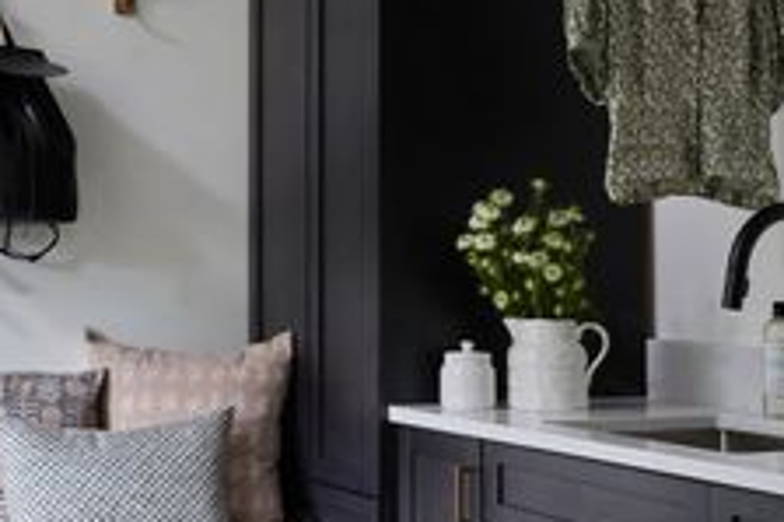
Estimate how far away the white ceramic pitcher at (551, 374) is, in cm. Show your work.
Edge pixels: (507, 351), (609, 351)
Physical span ≈ 19.8 cm
Span in pixels = 609 − 507 = 102 px
Focal length ≈ 1700 px
Depth = focal length × physical span ÷ span in pixels = 1700 × 19.8 ÷ 102 = 330.0 cm
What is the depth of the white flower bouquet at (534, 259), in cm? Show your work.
Edge pixels: (536, 179), (536, 320)
Physical span ≈ 27.7 cm
Span in pixels = 320 − 179 = 141 px
Depth = focal length × physical span ÷ span in pixels = 1700 × 27.7 ÷ 141 = 334.0 cm
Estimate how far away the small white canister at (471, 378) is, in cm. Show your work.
Edge pixels: (467, 340), (467, 415)
Physical span ≈ 14.5 cm
Span in pixels = 415 − 340 = 75 px
Depth = focal length × physical span ÷ span in pixels = 1700 × 14.5 ÷ 75 = 328.7 cm
